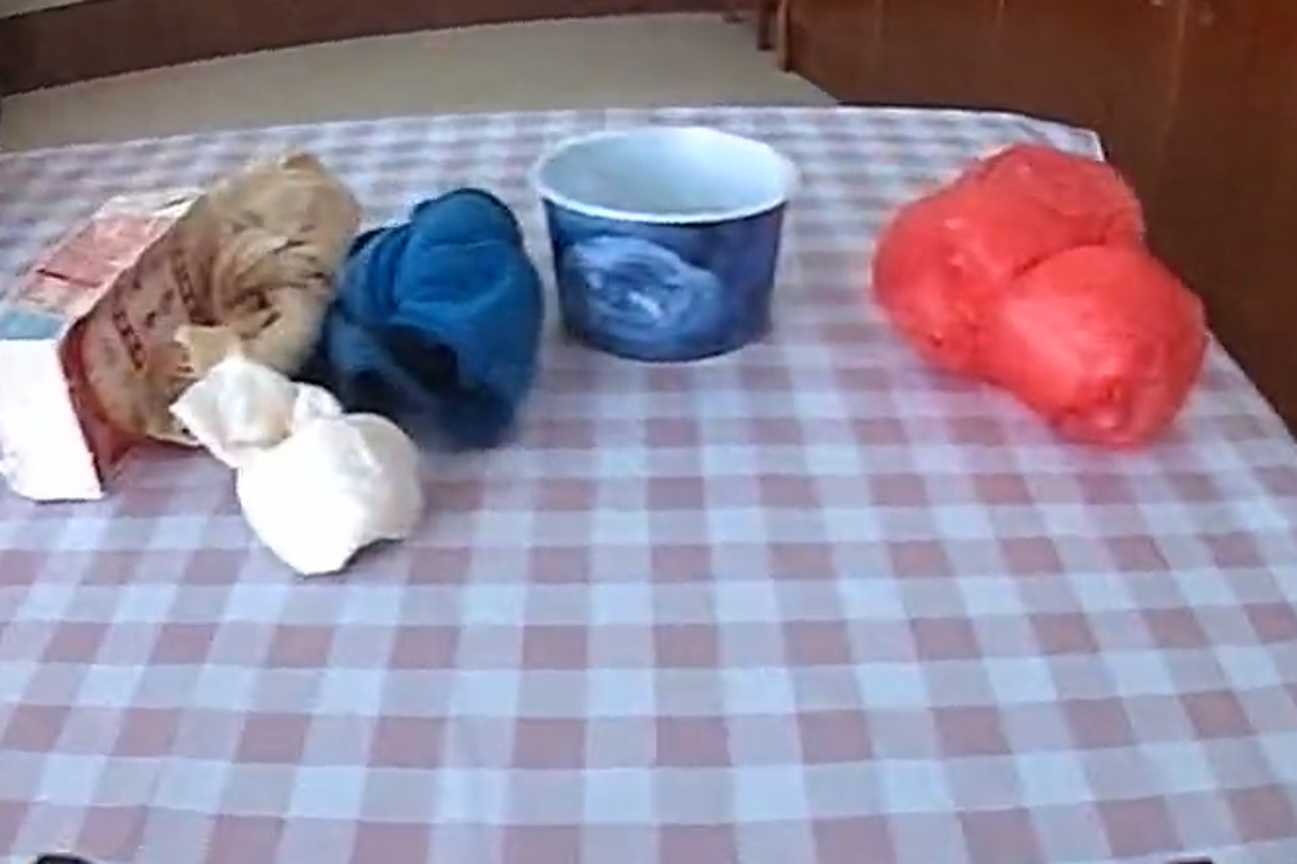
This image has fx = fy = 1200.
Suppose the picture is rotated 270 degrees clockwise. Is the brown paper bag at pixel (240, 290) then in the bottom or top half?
bottom

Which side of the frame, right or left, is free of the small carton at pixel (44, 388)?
right

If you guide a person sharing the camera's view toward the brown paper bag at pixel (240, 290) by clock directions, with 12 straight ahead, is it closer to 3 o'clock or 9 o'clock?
9 o'clock

